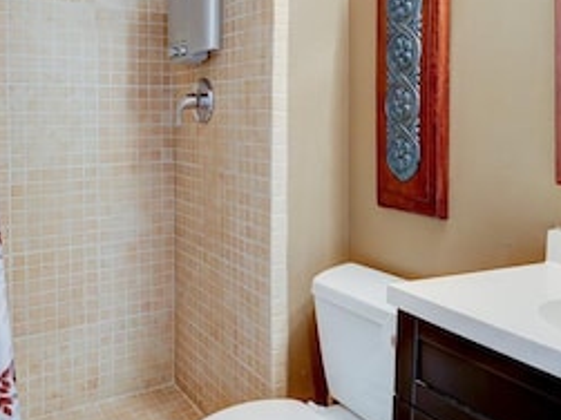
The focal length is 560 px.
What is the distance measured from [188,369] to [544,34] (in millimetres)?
1917

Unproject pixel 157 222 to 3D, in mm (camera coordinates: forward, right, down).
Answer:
(2517, -527, 38)

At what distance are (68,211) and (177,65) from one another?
0.75 m

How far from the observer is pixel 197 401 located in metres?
2.44

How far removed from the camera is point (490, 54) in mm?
1429

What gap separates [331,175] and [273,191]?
24 centimetres

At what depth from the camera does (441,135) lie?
1.58 m

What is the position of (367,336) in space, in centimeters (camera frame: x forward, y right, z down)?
(157, 24, 33)

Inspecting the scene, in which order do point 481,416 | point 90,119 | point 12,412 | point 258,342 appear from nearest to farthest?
1. point 481,416
2. point 12,412
3. point 258,342
4. point 90,119

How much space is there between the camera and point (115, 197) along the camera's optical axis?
2416mm

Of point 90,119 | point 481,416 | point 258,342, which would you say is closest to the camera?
point 481,416

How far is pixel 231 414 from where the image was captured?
1.67 metres

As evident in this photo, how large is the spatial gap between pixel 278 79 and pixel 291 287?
26.8 inches

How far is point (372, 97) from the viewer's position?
1.82 meters

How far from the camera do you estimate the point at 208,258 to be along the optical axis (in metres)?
2.26

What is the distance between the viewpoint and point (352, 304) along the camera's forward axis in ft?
5.24

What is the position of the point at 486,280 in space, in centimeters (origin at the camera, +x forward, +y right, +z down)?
(118, 44, 14)

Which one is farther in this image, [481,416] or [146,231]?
[146,231]

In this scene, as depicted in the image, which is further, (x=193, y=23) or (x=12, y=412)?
(x=193, y=23)

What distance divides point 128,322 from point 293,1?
1536 millimetres

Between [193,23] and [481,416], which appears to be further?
[193,23]

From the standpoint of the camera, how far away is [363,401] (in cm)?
162

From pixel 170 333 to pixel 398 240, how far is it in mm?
1262
